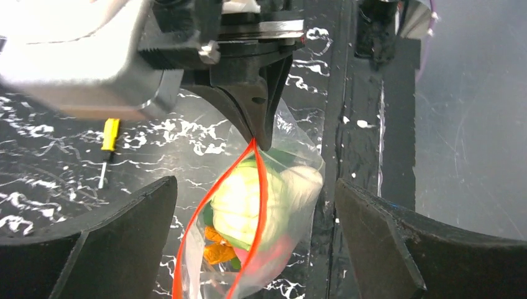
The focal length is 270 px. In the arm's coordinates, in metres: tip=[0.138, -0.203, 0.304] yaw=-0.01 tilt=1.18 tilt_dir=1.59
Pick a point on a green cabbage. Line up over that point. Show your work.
Green cabbage: pixel (235, 202)
Where the gripper would land: (269, 217)
Offset right in the image ≈ -0.028 m
Offset up in the image ≈ 0.003 m
Image right, in the arm's axes = (cos(yaw), sin(yaw)) = (cos(-0.01), sin(-0.01)) = (1.000, -0.010)
Image up, in the arm's axes = (-sin(yaw), cos(yaw)) = (0.010, 1.000)
Move = offset right × image right + offset up × image up = -0.028 × (1.000, -0.010) + 0.003 × (0.010, 1.000) = (-0.028, 0.003) m
Target = tip + move = (0.138, -0.203) + (-0.028, 0.003) = (0.110, -0.200) m
Distance to move = √((-0.028)² + 0.003²) = 0.028 m
Already lined up (within 0.02 m)? 0.028 ≥ 0.02, so no
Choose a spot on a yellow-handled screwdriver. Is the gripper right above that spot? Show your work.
Yellow-handled screwdriver: pixel (110, 132)
Where the gripper would land: (269, 217)
Offset right in the image ≈ -0.281 m
Offset up in the image ≈ 0.146 m
Image right, in the arm's axes = (cos(yaw), sin(yaw)) = (cos(-0.01), sin(-0.01)) = (1.000, -0.010)
Image up, in the arm's axes = (-sin(yaw), cos(yaw)) = (0.010, 1.000)
Move = offset right × image right + offset up × image up = -0.281 × (1.000, -0.010) + 0.146 × (0.010, 1.000) = (-0.280, 0.149) m
Target = tip + move = (0.138, -0.203) + (-0.280, 0.149) = (-0.142, -0.054) m
Distance to move = √((-0.280)² + 0.149²) = 0.317 m
Lined up (within 0.02 m)? 0.317 ≥ 0.02, so no
